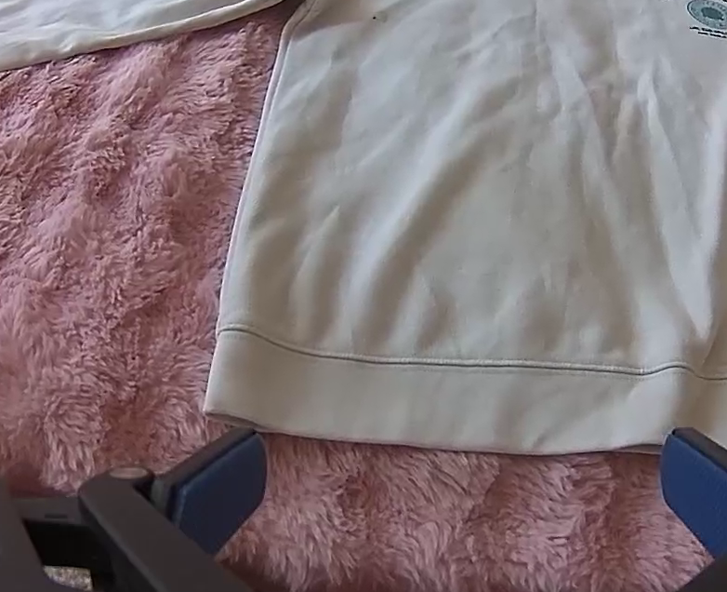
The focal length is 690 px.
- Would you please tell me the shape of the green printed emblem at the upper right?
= Round
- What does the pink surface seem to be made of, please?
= Fluffy faux-fur fabric
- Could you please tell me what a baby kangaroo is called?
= A joey
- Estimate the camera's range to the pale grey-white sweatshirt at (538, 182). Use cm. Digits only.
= 41.4
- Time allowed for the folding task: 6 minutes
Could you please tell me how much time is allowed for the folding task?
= 6 minutes
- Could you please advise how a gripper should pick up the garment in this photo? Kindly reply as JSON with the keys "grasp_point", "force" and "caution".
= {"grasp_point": "the bottom hem band", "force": "gentle but firm", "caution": "avoid pinching the fluffy fabric underneath"}
